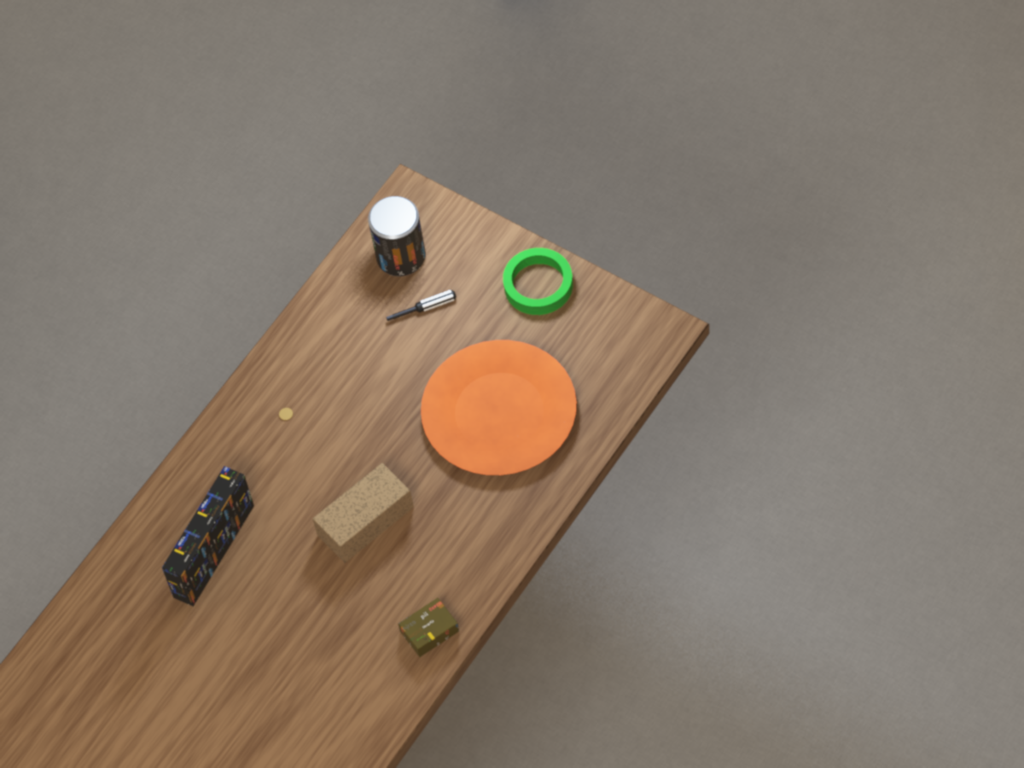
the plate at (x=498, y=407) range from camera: 4.33 meters
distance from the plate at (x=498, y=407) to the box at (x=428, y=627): 0.37 meters
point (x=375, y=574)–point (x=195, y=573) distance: 0.25 meters
